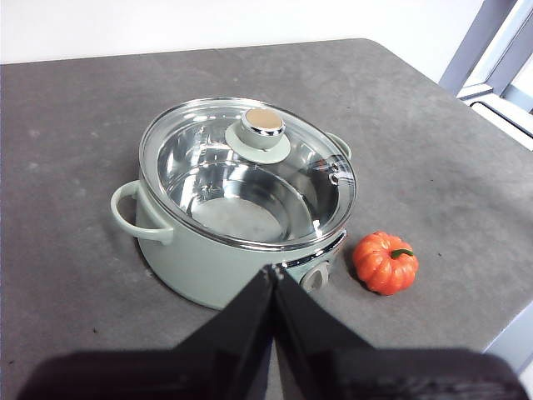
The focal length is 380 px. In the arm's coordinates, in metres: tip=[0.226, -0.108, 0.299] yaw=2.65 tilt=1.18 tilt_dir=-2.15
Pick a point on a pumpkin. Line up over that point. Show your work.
Pumpkin: at (385, 262)
Where the gripper would land: below the picture
Error right in the picture ≈ 0.193 m
Error up in the picture ≈ 0.213 m
Picture right, in the arm's axes = (cos(yaw), sin(yaw)) = (cos(2.65), sin(2.65)) = (-0.882, 0.472)
Picture up, in the arm's axes = (-sin(yaw), cos(yaw)) = (-0.472, -0.882)
Move = error right * picture right + error up * picture up = 0.193 * (-0.882, 0.472) + 0.213 * (-0.472, -0.882) = (-0.271, -0.097) m
Target = tip + move = (0.226, -0.108) + (-0.271, -0.097) = (-0.045, -0.205) m
Distance to move = sqrt((-0.271)^2 + (-0.097)^2) = 0.288 m
Already lined up (within 0.02 m)? 0.288 >= 0.02, so no
